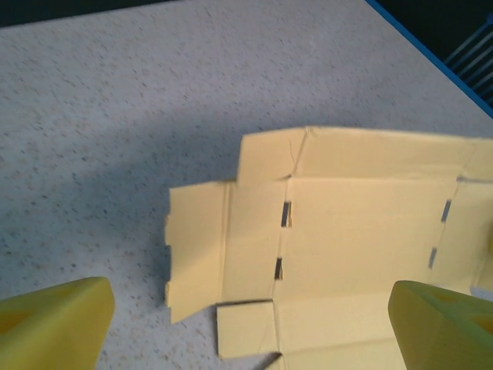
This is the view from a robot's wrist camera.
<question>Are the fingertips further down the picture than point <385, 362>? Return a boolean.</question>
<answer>False.</answer>
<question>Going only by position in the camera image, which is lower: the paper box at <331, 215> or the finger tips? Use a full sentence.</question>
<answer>The finger tips are lower in the camera image.</answer>
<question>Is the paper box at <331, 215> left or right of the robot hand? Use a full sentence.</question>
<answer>For alignment with the paper box at <331, 215>, the direction of travel is right.</answer>
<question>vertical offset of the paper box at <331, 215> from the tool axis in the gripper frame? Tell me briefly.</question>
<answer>Move the gripper 0.051m down.</answer>
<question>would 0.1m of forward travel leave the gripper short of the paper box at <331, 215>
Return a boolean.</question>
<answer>true</answer>
